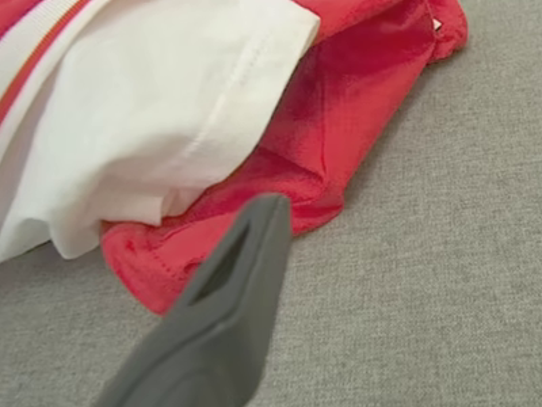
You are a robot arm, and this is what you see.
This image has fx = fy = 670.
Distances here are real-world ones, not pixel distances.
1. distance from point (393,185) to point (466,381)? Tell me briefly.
About 8.8 centimetres apart.
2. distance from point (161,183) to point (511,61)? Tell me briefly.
About 16.1 centimetres apart.
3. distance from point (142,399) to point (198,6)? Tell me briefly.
About 18.6 centimetres apart.
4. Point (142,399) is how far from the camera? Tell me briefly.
Estimated at 7.7 centimetres.
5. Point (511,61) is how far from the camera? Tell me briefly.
About 28.4 centimetres.
